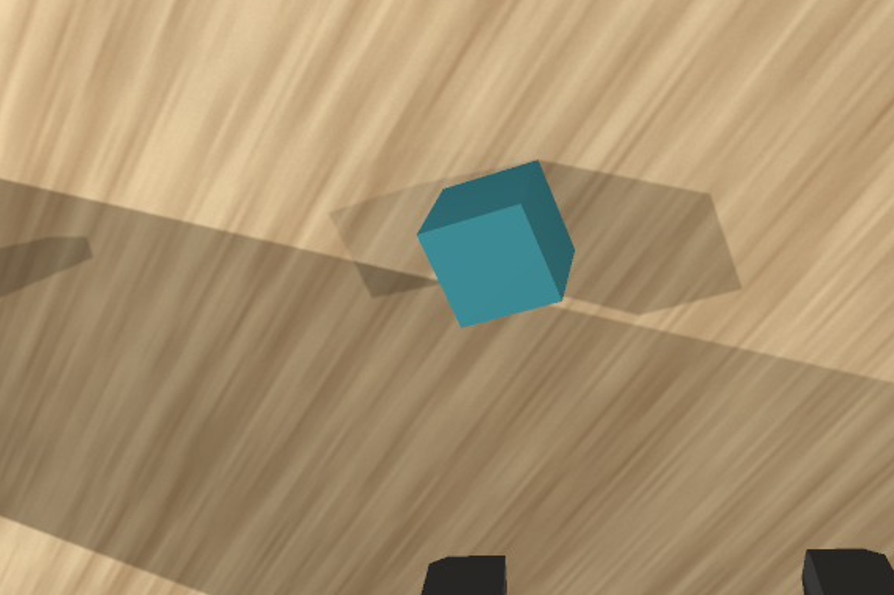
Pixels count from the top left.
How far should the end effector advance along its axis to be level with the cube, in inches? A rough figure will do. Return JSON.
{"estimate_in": 5}
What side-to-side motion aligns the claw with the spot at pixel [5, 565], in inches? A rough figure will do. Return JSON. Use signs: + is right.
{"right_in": -7}
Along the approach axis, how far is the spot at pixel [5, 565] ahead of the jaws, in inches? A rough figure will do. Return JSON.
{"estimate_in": 6}
